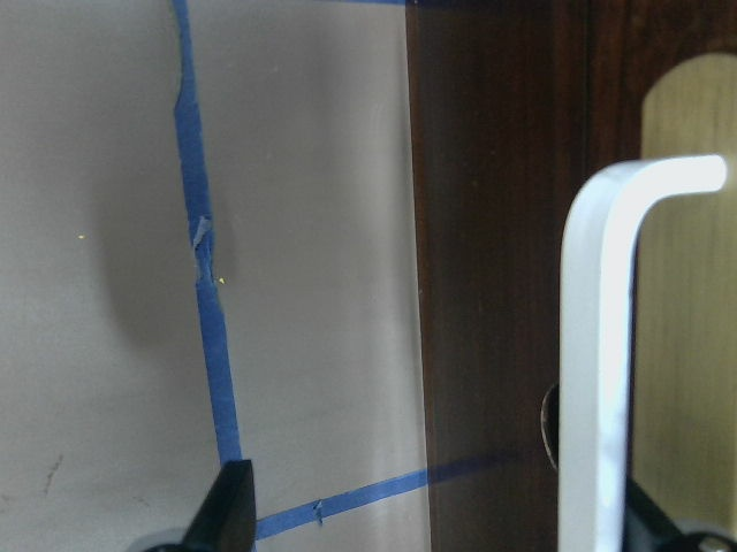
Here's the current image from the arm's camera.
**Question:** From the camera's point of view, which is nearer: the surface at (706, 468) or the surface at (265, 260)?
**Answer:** The surface at (706, 468)

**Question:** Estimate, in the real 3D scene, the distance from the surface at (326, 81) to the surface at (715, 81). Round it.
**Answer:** 16 centimetres

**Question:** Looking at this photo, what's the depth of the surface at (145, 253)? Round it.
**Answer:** 22 centimetres

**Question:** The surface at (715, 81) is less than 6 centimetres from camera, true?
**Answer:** Nope

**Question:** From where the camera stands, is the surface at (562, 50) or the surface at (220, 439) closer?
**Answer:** The surface at (562, 50)

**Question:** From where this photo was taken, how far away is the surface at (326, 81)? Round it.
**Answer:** 24 centimetres

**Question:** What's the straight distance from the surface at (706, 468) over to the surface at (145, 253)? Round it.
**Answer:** 20 centimetres

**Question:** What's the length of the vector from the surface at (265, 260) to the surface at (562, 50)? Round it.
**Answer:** 14 centimetres

